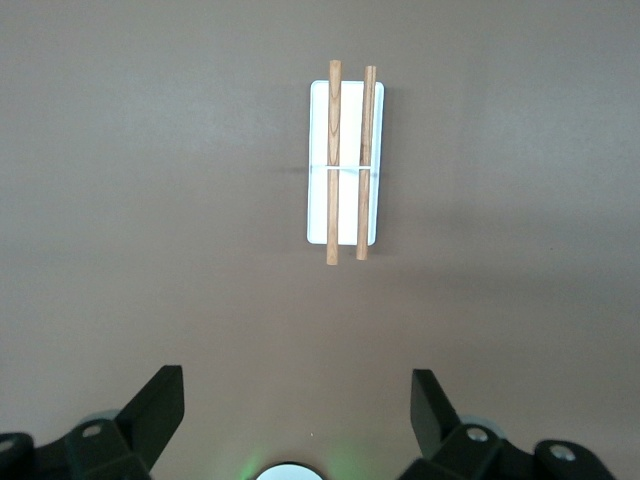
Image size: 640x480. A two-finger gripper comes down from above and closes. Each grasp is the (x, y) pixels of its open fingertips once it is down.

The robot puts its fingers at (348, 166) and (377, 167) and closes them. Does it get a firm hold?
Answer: Yes

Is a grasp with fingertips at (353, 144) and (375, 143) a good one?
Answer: Yes

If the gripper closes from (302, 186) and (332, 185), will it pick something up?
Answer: No

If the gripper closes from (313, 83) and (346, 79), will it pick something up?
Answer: No

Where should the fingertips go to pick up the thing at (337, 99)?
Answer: [[318, 167], [348, 167]]

